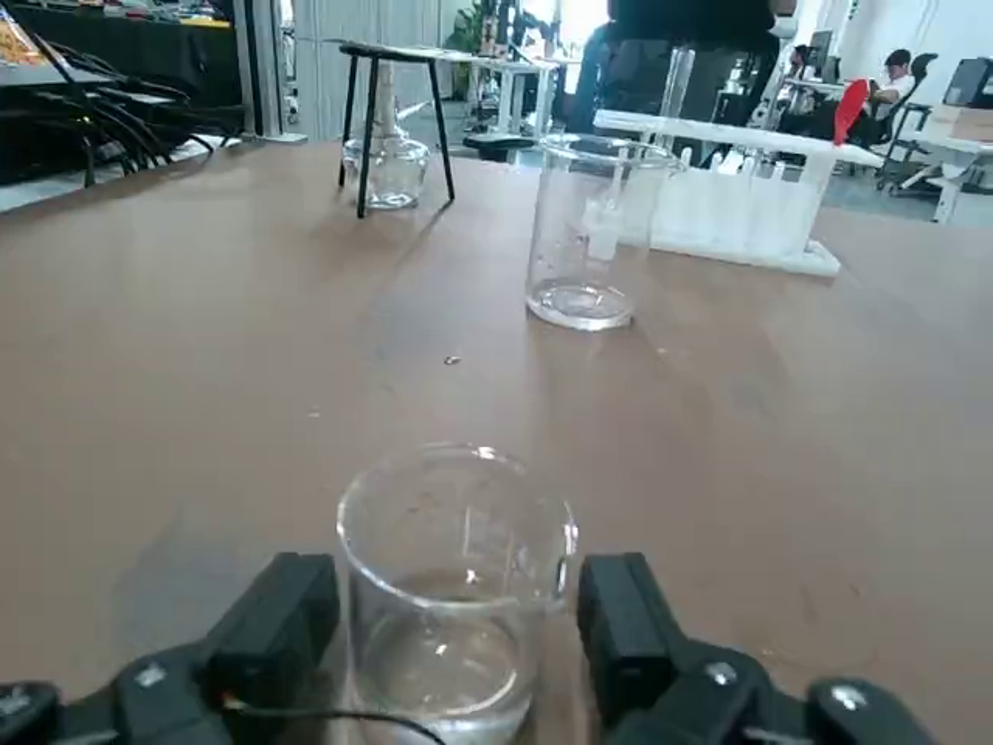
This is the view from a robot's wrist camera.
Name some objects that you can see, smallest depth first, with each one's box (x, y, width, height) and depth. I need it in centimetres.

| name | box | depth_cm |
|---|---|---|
| red plastic spoon | [833, 79, 36, 67] | 48.3 |
| white test tube rack | [596, 110, 287, 166] | 51.0 |
| clear glass flask | [343, 62, 87, 148] | 52.1 |
| black office chair | [566, 0, 213, 132] | 142.4 |
| white desk | [901, 130, 92, 95] | 206.7 |
| cardboard box | [925, 104, 68, 39] | 212.3 |
| black office chair | [877, 53, 62, 138] | 444.1 |
| black computer monitor | [808, 31, 24, 45] | 501.2 |
| black computer monitor | [821, 56, 20, 28] | 505.8 |

